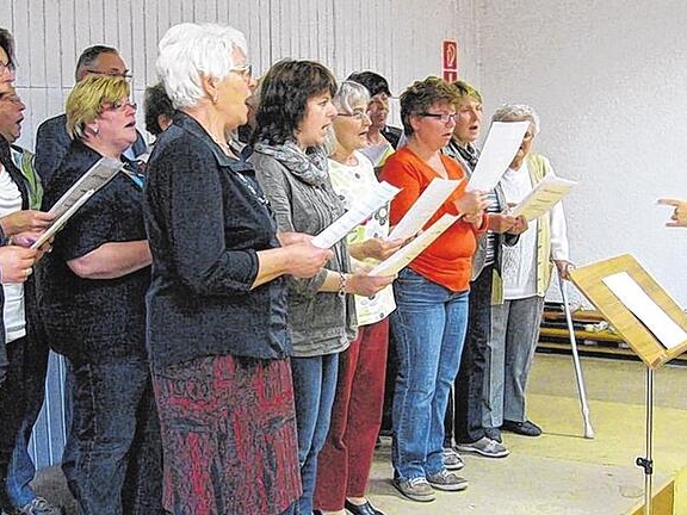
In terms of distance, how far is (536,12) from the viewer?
6500 mm

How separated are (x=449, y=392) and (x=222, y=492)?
1.68 m

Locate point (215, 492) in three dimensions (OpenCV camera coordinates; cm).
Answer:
(-27, 49, 214)

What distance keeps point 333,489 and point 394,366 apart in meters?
0.75

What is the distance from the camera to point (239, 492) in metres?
2.14

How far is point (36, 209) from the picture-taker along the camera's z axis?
2862 mm

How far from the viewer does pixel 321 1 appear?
17.5 feet

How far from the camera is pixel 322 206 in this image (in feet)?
8.59

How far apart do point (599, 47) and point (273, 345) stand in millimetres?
4724

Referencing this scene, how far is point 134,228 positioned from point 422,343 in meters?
1.14

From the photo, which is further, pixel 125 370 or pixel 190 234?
pixel 125 370

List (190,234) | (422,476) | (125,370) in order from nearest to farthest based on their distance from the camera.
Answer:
(190,234) → (125,370) → (422,476)

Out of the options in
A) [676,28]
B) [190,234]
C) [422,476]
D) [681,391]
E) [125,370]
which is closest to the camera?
[190,234]

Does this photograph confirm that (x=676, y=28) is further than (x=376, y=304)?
Yes

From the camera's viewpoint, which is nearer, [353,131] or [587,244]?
[353,131]

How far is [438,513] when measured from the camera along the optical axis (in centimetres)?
329

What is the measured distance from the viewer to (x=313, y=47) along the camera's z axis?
5285 mm

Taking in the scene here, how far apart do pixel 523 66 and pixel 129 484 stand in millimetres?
4558

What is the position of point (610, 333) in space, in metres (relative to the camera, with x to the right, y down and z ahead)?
(1.51, 0.43, 5.77)

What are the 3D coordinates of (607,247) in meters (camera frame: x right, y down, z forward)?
(1.64, -0.06, 6.32)

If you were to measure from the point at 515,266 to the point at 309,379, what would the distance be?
1.72 meters

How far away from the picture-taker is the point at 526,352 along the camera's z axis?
13.7 ft

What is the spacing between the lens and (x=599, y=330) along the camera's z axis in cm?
582
